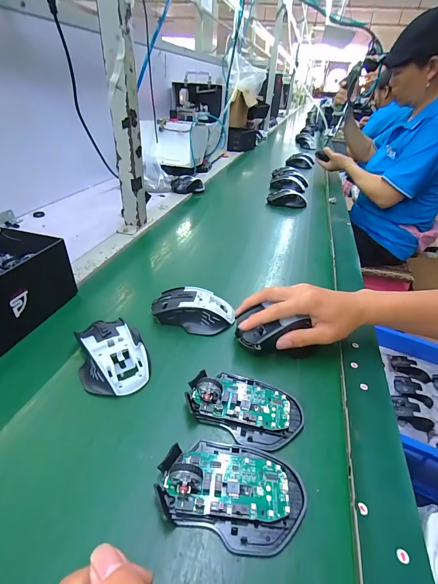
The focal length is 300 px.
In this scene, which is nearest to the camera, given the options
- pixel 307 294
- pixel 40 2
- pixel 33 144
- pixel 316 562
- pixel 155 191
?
pixel 316 562

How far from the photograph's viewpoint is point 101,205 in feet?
2.559

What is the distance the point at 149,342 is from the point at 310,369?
0.203m

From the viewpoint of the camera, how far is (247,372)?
36.3 cm

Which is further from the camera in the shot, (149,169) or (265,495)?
(149,169)

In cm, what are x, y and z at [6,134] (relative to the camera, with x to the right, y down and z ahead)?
(-48.7, -36.1, 68.4)

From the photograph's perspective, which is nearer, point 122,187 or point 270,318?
point 270,318

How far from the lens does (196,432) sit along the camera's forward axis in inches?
11.37

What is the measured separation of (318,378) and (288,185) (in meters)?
0.763

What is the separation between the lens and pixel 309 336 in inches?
14.01

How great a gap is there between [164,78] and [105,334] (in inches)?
48.67

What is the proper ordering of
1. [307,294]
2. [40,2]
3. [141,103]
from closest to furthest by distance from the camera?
1. [307,294]
2. [40,2]
3. [141,103]

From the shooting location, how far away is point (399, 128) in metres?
0.971

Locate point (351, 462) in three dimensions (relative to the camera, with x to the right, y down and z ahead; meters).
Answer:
(0.123, 0.157, 0.276)

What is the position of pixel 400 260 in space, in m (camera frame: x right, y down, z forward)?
(0.658, -0.113, 1.083)

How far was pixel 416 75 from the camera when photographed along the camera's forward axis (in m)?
0.879

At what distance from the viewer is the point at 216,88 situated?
47.46 inches

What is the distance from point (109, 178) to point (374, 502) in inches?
35.94

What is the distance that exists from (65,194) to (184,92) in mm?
731

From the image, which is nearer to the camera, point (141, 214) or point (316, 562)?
point (316, 562)

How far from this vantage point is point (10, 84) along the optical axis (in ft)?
1.984

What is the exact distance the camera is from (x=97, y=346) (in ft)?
1.073

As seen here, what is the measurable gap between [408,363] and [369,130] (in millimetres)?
1493
